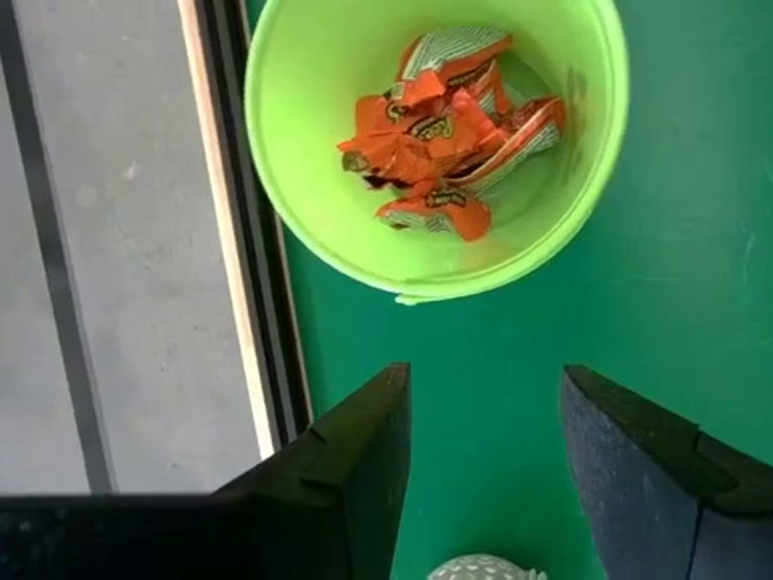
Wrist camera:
forward distance from the gripper tips along the gripper's pointing direction to the lime green bucket-like basket at column 327, row 45 - 6 inches
the lime green bucket-like basket at column 327, row 45 height off gripper centerline, wrist view - Up 3 inches
